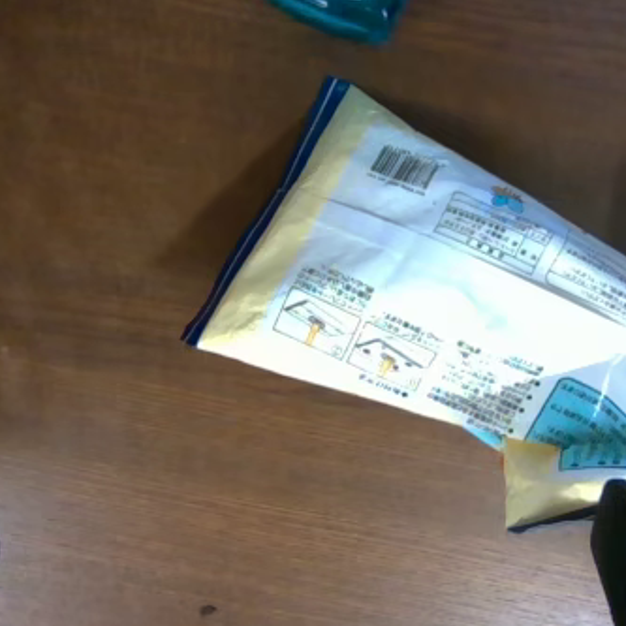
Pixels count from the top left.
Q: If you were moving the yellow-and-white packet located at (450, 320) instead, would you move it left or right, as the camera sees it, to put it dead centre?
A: left
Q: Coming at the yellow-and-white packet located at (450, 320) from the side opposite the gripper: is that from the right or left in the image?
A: right
